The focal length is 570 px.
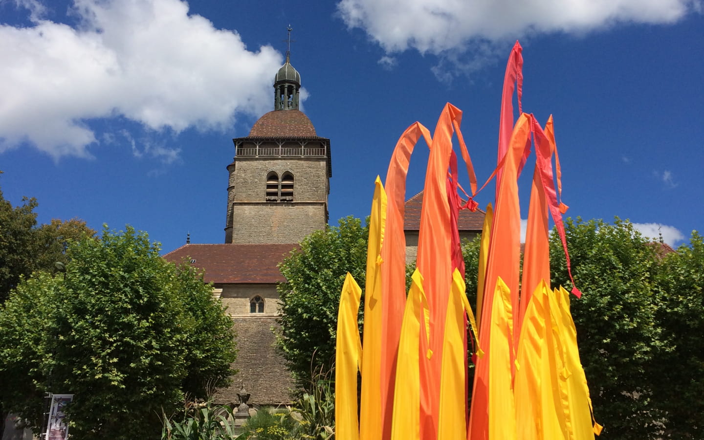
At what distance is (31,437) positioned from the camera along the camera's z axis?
99.0ft

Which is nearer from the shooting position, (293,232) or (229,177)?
(293,232)

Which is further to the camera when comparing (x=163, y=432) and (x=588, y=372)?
(x=588, y=372)

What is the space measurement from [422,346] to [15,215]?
109 ft

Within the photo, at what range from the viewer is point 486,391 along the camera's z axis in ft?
19.4

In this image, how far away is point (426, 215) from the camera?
21.9 feet

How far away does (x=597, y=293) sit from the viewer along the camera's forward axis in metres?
14.6

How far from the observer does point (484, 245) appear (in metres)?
6.99

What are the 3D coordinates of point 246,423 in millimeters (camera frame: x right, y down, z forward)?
(-2330, 4502, 12547)

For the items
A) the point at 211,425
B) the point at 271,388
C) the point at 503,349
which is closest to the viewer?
the point at 503,349

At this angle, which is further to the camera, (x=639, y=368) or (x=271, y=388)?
(x=271, y=388)

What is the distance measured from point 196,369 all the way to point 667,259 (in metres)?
16.7

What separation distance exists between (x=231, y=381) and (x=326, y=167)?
25096 millimetres

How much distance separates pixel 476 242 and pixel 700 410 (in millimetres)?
7803

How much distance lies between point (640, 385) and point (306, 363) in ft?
31.3

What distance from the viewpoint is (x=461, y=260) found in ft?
23.1

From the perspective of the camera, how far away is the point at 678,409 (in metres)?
14.4

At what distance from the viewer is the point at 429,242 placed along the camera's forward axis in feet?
21.5

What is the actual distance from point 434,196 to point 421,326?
157 cm

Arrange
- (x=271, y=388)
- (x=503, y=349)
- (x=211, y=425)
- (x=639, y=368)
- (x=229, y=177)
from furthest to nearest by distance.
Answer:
(x=229, y=177) → (x=271, y=388) → (x=639, y=368) → (x=211, y=425) → (x=503, y=349)

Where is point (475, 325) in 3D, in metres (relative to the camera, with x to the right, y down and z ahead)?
(1.37, 1.17, 6.27)

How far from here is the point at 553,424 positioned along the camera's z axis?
555 centimetres

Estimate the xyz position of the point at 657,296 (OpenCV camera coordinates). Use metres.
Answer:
(8.00, 2.00, 14.84)
